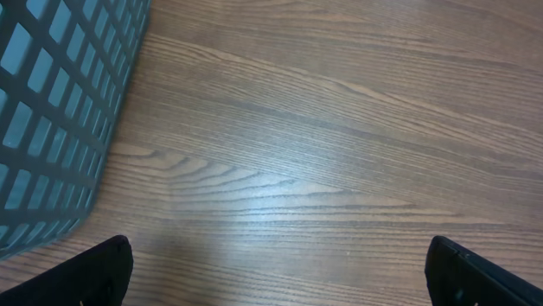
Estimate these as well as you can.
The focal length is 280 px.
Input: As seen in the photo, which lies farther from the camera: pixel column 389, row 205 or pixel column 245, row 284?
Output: pixel column 389, row 205
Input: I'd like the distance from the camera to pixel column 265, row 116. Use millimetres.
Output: 389
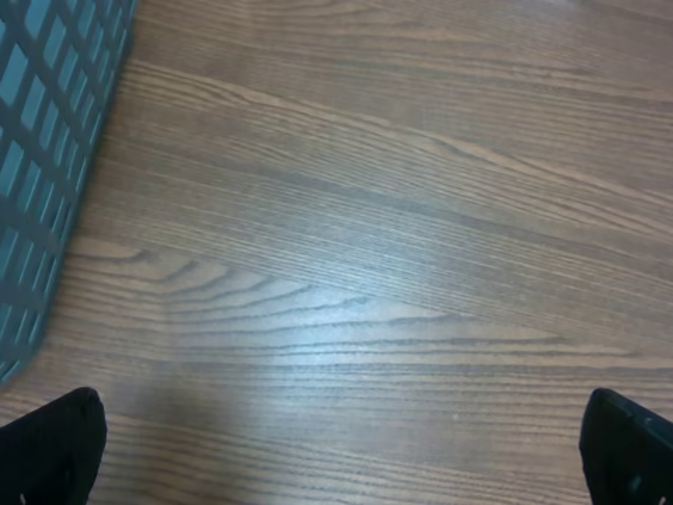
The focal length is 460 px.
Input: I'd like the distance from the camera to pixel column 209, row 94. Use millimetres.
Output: 393
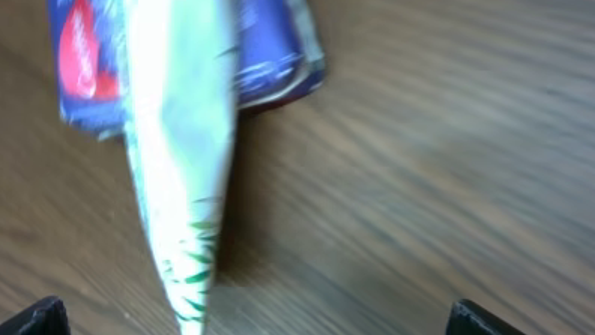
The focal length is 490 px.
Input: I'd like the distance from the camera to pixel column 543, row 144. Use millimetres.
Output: 221
